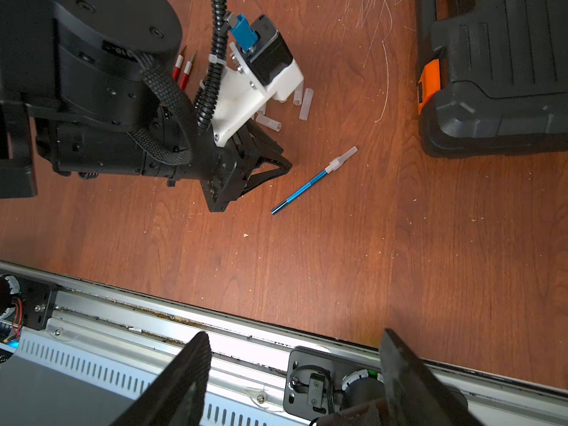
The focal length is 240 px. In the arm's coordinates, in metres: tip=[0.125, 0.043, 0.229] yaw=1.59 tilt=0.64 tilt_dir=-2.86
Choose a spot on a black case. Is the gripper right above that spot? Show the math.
Black case: at (545, 64)
Going straight down, the gripper lands at: (329, 278)
Offset right in the picture ≈ 0.208 m
Offset up in the picture ≈ 0.196 m
Picture right, in the arm's axes = (cos(yaw), sin(yaw)) = (cos(1.59), sin(1.59)) = (-0.019, 1.000)
Picture up, in the arm's axes = (-sin(yaw), cos(yaw)) = (-1.000, -0.019)
Move = offset right × picture right + offset up × picture up = 0.208 × (-0.019, 1.000) + 0.196 × (-1.000, -0.019) = (-0.200, 0.204) m
Target = tip + move = (0.125, 0.043) + (-0.200, 0.204) = (-0.075, 0.247) m
Length of the move = √((-0.200)² + 0.204²) = 0.286 m
Lined up (within 0.02 m)? 0.286 ≥ 0.02, so no
